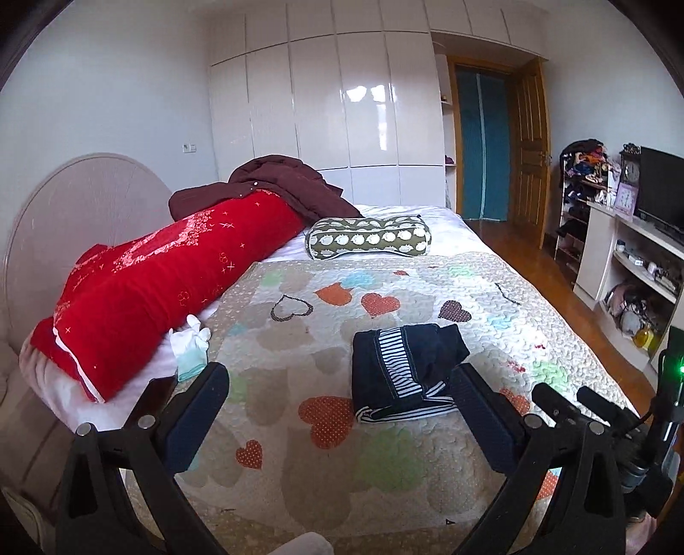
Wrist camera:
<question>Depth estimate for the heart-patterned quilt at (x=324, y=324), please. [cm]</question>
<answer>54.4 cm.</answer>
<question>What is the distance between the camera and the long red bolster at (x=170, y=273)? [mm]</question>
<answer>522 mm.</answer>
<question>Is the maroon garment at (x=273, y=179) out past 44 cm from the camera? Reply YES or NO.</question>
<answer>YES.</answer>
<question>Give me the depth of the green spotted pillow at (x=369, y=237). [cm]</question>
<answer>82.0 cm.</answer>
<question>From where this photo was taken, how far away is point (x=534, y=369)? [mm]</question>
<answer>346 mm.</answer>
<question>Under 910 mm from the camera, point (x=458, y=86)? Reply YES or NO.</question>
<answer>NO.</answer>
